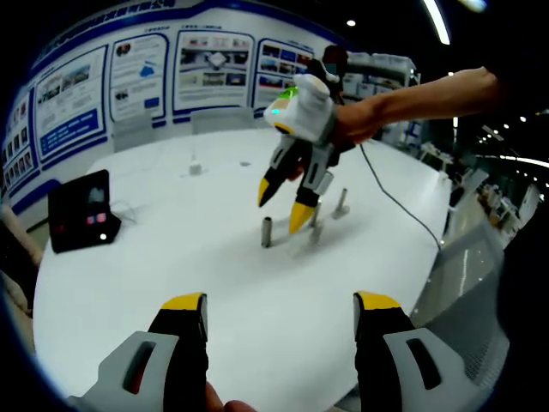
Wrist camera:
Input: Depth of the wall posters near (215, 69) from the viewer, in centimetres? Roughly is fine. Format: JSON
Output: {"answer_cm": 155}
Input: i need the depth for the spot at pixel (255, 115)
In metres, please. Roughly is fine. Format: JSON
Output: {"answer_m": 2.22}
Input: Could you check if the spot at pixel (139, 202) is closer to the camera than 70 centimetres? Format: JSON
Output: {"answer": true}
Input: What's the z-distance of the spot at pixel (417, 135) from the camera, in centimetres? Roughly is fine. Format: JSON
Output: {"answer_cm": 293}
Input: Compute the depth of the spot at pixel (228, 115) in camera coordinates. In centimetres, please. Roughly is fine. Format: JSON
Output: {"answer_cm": 101}
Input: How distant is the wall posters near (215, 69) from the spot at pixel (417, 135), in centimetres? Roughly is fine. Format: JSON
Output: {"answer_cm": 409}
